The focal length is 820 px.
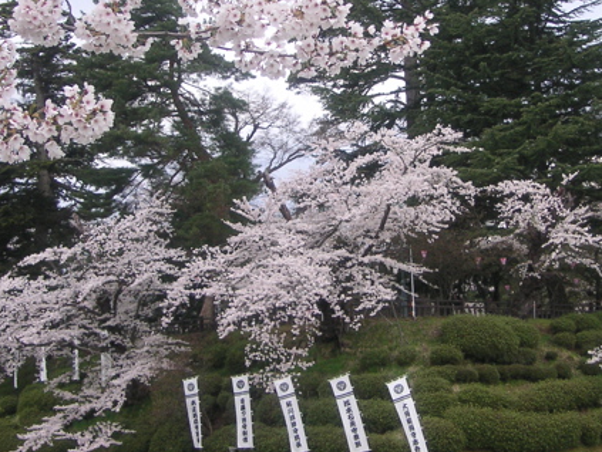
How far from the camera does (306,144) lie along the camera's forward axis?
24787 millimetres

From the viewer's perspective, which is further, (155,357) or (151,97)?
(151,97)

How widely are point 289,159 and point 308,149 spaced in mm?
729

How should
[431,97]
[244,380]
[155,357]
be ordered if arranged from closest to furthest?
[244,380] → [155,357] → [431,97]

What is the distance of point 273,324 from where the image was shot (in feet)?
54.1

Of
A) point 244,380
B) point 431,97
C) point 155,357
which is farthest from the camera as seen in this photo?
point 431,97

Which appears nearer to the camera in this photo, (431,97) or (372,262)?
(372,262)

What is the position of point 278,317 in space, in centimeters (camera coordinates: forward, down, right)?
(1674, 187, -46)

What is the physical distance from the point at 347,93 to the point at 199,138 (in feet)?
14.9

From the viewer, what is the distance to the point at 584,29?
21.9 metres

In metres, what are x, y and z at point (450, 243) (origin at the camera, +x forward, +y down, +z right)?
(19.10, 0.41, 3.49)

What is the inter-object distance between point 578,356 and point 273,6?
47.5 ft

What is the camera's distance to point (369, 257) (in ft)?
55.6

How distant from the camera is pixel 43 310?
19818mm

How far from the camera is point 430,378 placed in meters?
15.7

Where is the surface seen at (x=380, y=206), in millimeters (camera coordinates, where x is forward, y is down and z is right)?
(17497, -413, 1703)

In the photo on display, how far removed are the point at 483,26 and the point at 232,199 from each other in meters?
8.53

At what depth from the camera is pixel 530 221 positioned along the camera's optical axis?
19.4 meters

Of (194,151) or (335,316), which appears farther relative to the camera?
(194,151)

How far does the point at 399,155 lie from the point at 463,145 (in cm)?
373

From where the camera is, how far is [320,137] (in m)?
23.5

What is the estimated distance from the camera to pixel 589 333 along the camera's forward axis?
1836 cm

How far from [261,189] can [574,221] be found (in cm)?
830
